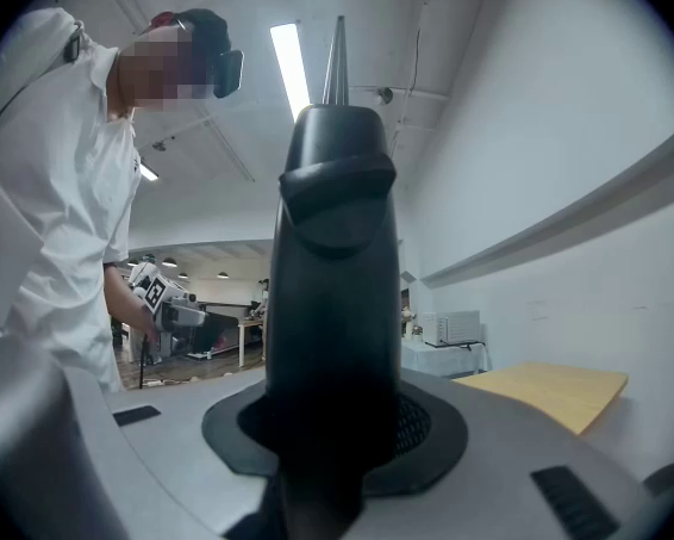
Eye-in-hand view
The segment joining the surface at 230,297 and the surface at 179,208 has a length of 9.9 feet.
Measured from the camera, the surface at 179,208 is 10.9 feet away.
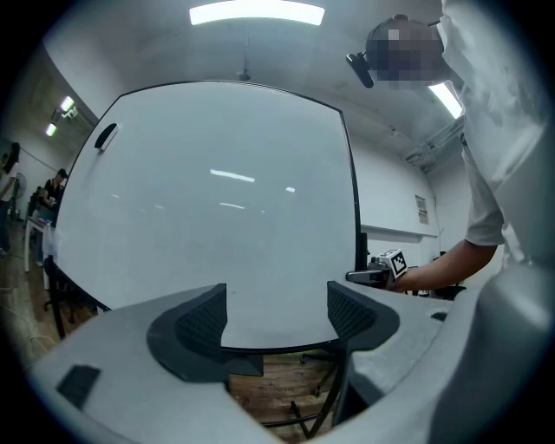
The segment joining the surface at 264,306 and the surface at 368,152 has a length of 9.3 feet.
Measured from the camera, the surface at 286,330 is 0.9 feet away.
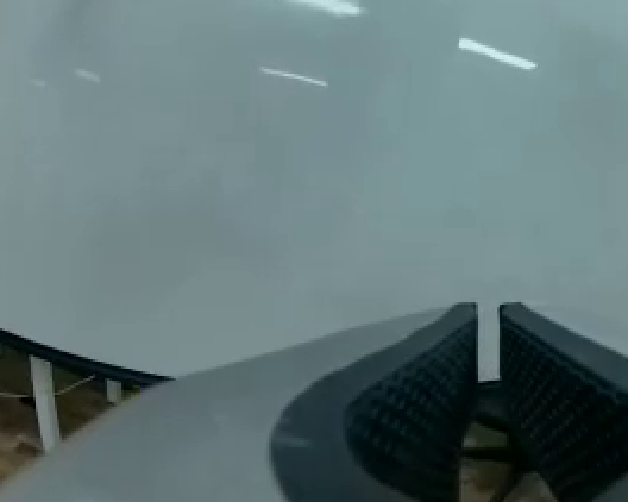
The segment joining the board at 296,82 and the surface at 488,205 has a length of 1.0 feet.
Measured from the camera, the board at 296,82 is 1.5 feet away.
